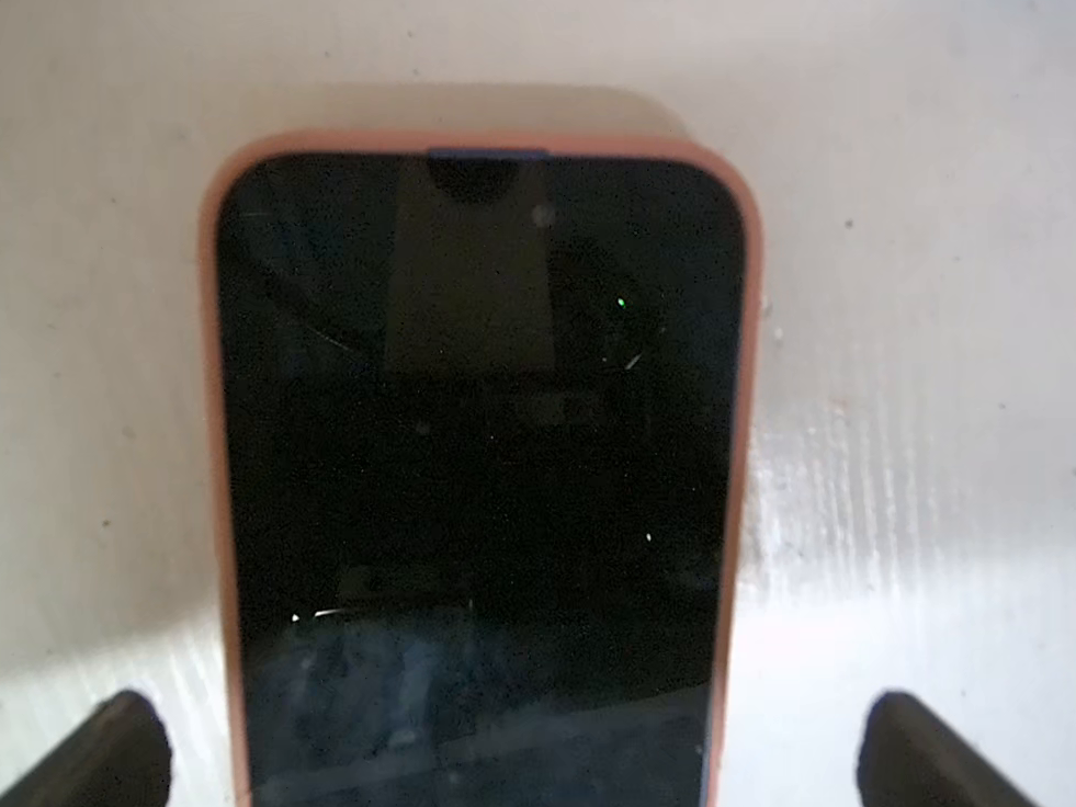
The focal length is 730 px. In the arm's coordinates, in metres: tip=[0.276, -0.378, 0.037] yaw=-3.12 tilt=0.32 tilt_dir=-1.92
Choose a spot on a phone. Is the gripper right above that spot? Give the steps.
Phone: pixel (480, 515)
Where the gripper would land: (496, 657)
Offset right in the image ~ -0.002 m
Offset up in the image ~ 0.022 m
Image right, in the arm's axes = (cos(yaw), sin(yaw)) = (cos(-3.12), sin(-3.12)) = (-1.000, -0.022)
Image up, in the arm's axes = (-sin(yaw), cos(yaw)) = (0.022, -1.000)
Move = offset right * image right + offset up * image up = -0.002 * (-1.000, -0.022) + 0.022 * (0.022, -1.000) = (0.002, -0.022) m
Goal = tip + move = (0.276, -0.378) + (0.002, -0.022) = (0.278, -0.400) m
Length of the move = sqrt(0.002**2 + (-0.022)**2) = 0.022 m
Lined up (within 0.02 m)? 0.022 >= 0.02, so no
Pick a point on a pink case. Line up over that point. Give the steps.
Pink case: pixel (213, 368)
Where the gripper would land: (496, 657)
Offset right in the image ~ -0.038 m
Offset up in the image ~ 0.044 m
Image right, in the arm's axes = (cos(yaw), sin(yaw)) = (cos(-3.12), sin(-3.12)) = (-1.000, -0.022)
Image up, in the arm's axes = (-sin(yaw), cos(yaw)) = (0.022, -1.000)
Move = offset right * image right + offset up * image up = -0.038 * (-1.000, -0.022) + 0.044 * (0.022, -1.000) = (0.039, -0.043) m
Goal = tip + move = (0.276, -0.378) + (0.039, -0.043) = (0.315, -0.421) m
Length of the move = sqrt(0.039**2 + (-0.043)**2) = 0.058 m
Already lined up (within 0.02 m)? 0.058 >= 0.02, so no
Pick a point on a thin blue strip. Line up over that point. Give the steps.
Thin blue strip: pixel (486, 155)
Where the gripper would land: (496, 657)
Offset right in the image ~ 0.000 m
Offset up in the image ~ 0.070 m
Image right, in the arm's axes = (cos(yaw), sin(yaw)) = (cos(-3.12), sin(-3.12)) = (-1.000, -0.022)
Image up, in the arm's axes = (-sin(yaw), cos(yaw)) = (0.022, -1.000)
Move = offset right * image right + offset up * image up = 0.000 * (-1.000, -0.022) + 0.070 * (0.022, -1.000) = (0.002, -0.070) m
Goal = tip + move = (0.276, -0.378) + (0.002, -0.070) = (0.278, -0.448) m
Length of the move = sqrt(0.002**2 + (-0.070)**2) = 0.070 m
Already lined up (within 0.02 m)? 0.070 >= 0.02, so no
